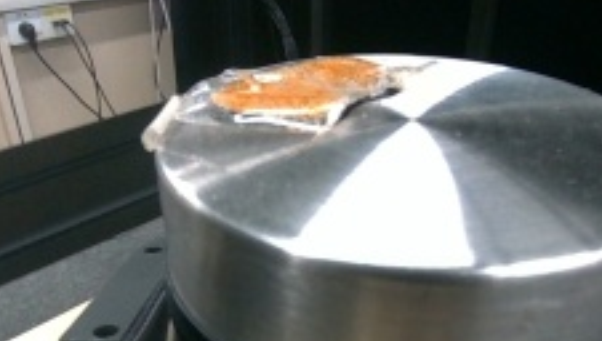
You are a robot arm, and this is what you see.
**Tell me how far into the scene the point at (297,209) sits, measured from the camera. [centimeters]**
5.8 centimeters

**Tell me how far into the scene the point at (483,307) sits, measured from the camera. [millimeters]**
50 millimeters

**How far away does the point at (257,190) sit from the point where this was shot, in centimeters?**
6.2 centimeters

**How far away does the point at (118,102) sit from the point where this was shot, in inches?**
69.3 inches

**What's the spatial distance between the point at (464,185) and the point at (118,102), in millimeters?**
1797 millimeters

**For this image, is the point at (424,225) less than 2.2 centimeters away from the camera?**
no

